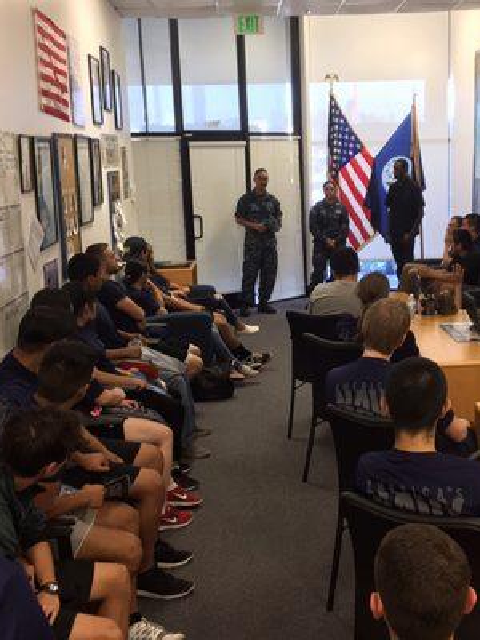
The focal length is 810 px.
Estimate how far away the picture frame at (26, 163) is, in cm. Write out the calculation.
Edge pixels: (24, 134), (28, 193)
Physical size ≈ 31.3 cm
Size in the image = √((28 − 24)² + (193 − 134)²) = 59 px
Distance = focal length × physical size / size in the image = 810 × 31.3 / 59 = 429.7 cm
